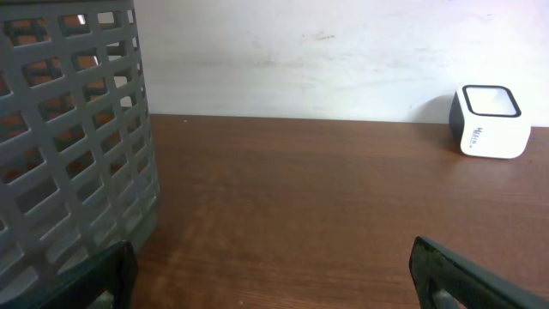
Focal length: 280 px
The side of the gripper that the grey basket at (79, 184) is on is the left.
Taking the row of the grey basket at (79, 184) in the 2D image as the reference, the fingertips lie below it.
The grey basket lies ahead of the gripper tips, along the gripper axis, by 10.2 cm.
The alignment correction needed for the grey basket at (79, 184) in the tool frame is 14.5 cm to the left and 3.7 cm down.
